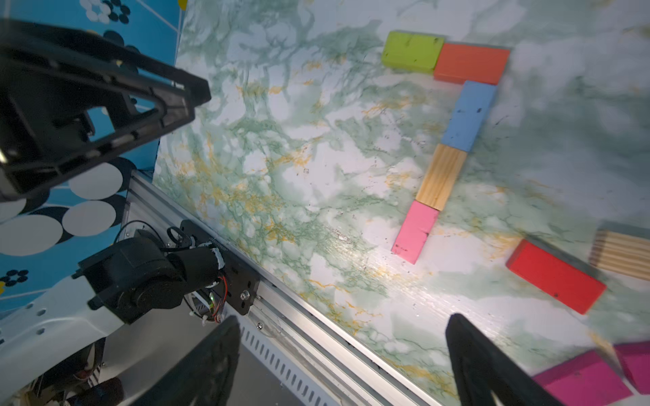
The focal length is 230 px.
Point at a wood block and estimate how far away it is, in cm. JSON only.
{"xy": [448, 161], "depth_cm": 23.1}
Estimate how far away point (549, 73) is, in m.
0.208
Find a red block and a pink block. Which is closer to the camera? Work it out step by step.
Red block: pixel (567, 284), depth ≈ 19.3 cm
Pink block: pixel (418, 223), depth ≈ 24.3 cm
Depths: 19.3 < 24.3
Closer: red block
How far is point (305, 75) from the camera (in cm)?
31.6
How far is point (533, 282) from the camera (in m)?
0.203
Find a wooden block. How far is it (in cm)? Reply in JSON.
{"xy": [466, 62], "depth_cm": 22.3}
